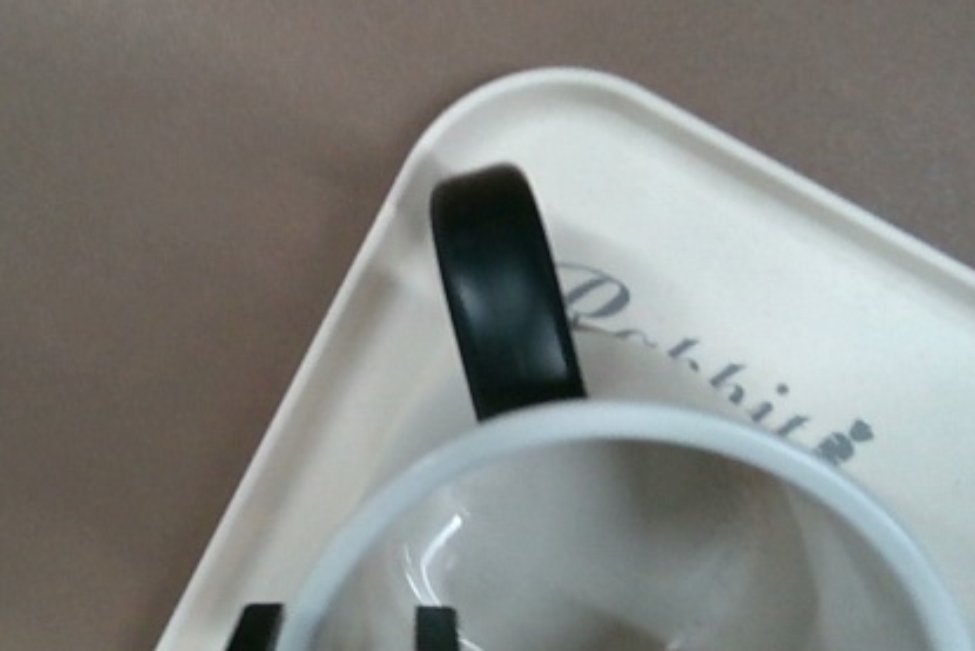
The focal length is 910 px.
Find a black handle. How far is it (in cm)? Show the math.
Pixel: (503, 287)
Endpoints: (447, 304), (558, 276)
Size in pixels = √((558 - 447)² + (304 - 276)²) = 114 px
True size ≈ 1.6 cm
Depth = focal length · true size / size in pixels = 910 · 1.6 / 114 = 12.8 cm
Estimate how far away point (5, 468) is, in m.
0.22
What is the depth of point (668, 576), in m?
0.20
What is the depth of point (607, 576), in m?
0.20
